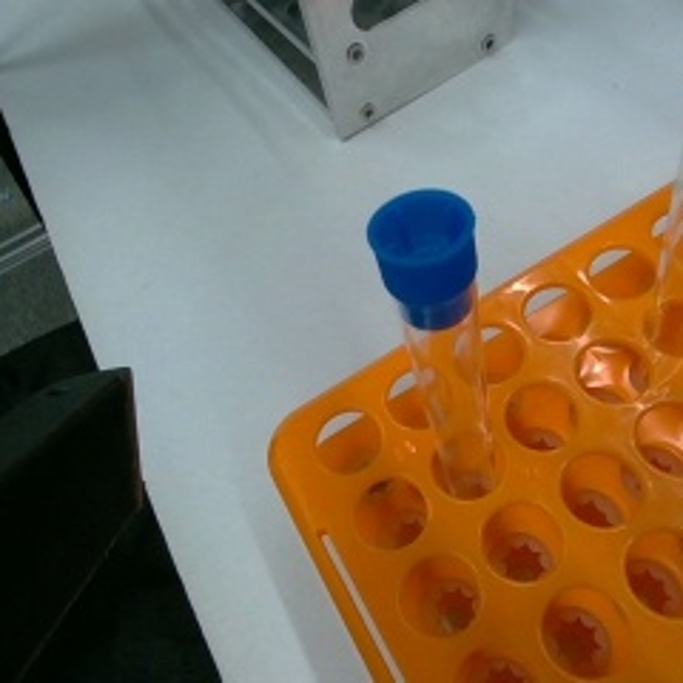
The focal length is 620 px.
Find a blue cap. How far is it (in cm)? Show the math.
Position in the image: (422, 226)
Endpoints: (418, 192), (427, 329)
Size in pixels = √((427 - 418)² + (329 - 192)²) = 137 px
Physical size ≈ 2.2 cm
Distance from the camera = focal length × physical size / size in pixels = 620 × 2.2 / 137 = 10.0 cm
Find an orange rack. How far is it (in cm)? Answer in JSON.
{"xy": [590, 576], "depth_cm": 13.6}
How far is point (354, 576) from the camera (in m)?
0.144
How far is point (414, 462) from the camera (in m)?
0.157
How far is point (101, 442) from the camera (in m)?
0.082
